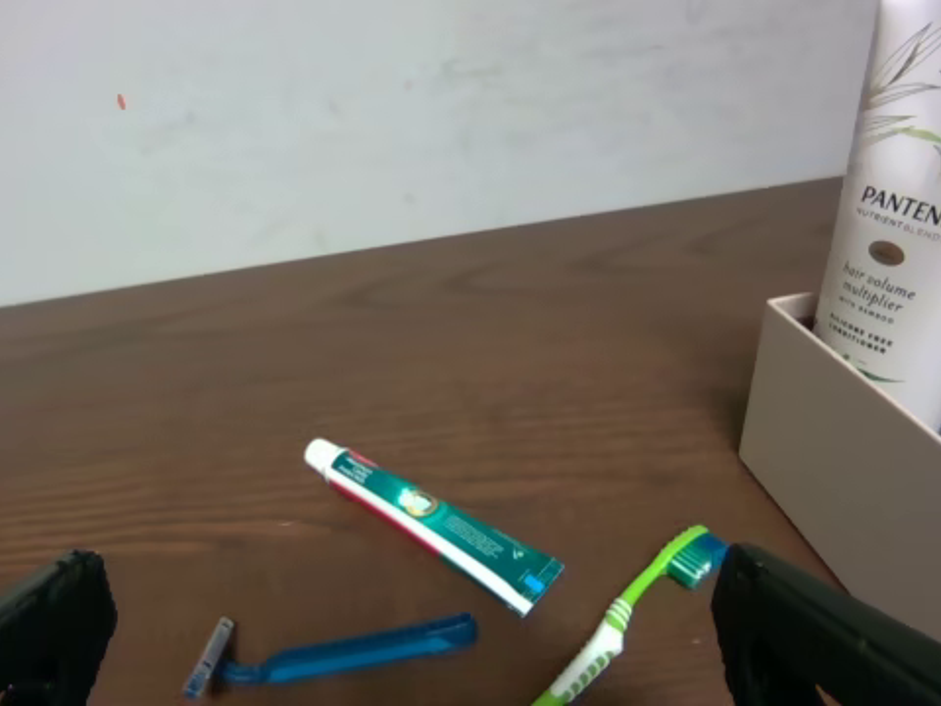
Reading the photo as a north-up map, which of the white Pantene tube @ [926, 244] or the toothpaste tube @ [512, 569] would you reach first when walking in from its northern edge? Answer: the white Pantene tube
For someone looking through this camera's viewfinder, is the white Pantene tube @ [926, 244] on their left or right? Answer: right
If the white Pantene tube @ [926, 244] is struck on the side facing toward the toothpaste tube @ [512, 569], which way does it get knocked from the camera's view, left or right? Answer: right
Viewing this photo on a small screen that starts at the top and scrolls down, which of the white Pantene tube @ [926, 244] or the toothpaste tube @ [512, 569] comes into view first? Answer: the white Pantene tube
